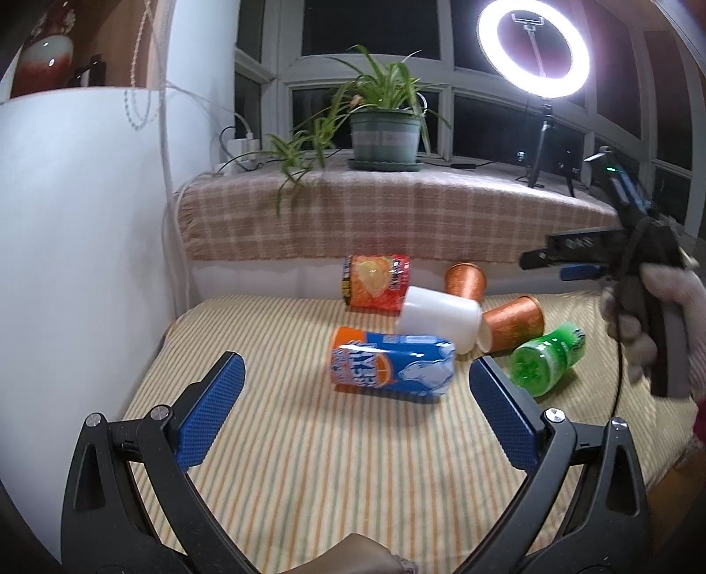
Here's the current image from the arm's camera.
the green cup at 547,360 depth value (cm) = 22
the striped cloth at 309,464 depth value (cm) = 20
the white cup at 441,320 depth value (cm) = 30
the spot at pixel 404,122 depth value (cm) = 42
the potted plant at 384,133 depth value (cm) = 43
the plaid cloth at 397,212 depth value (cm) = 40
